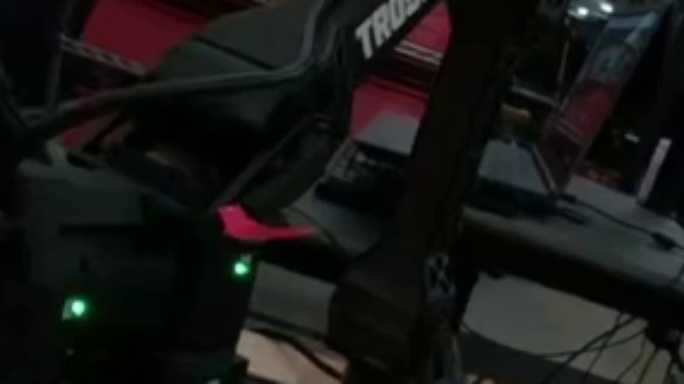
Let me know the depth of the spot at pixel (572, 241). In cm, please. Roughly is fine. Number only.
88
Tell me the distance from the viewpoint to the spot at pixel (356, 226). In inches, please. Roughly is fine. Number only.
37
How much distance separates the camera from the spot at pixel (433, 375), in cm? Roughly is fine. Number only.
55
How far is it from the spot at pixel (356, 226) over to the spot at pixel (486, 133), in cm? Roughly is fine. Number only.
45
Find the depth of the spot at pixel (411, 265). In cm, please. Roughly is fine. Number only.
54
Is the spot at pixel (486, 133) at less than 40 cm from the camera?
no
